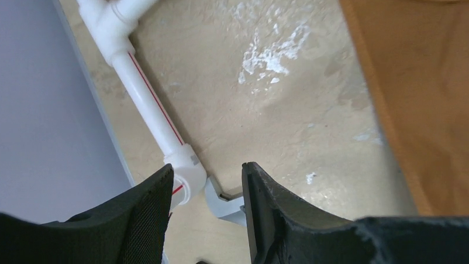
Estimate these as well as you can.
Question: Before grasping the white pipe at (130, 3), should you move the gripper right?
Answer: no

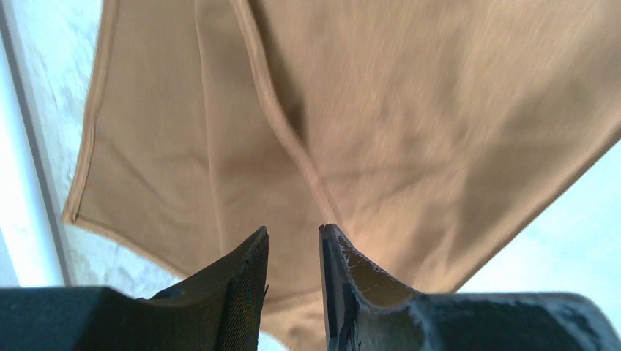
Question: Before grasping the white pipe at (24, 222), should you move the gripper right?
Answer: no

